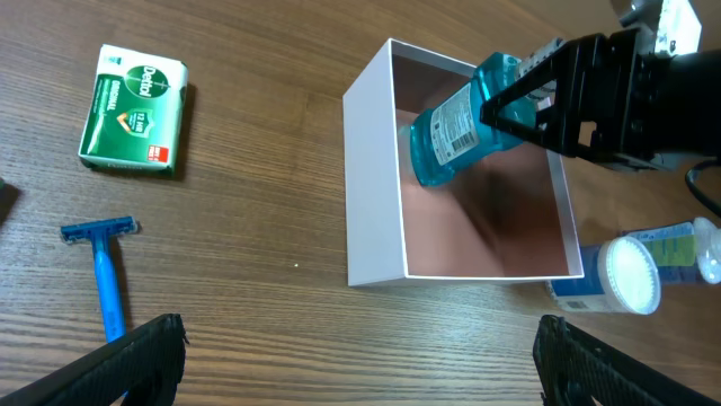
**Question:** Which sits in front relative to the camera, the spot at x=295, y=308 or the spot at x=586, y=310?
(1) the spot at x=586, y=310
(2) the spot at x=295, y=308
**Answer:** (2)

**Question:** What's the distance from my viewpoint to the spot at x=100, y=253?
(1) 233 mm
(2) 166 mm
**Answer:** (1)

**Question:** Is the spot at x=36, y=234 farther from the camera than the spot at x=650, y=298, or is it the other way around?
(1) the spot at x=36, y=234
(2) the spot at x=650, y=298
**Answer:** (2)

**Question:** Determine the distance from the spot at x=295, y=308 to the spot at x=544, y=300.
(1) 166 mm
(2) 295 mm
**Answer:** (2)

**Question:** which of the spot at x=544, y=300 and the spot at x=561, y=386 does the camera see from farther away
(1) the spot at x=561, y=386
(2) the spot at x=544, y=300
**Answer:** (2)

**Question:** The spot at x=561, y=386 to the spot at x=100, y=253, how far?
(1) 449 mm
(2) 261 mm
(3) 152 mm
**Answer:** (2)

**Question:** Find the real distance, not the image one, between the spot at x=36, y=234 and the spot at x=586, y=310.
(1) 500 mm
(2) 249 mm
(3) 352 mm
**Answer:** (1)

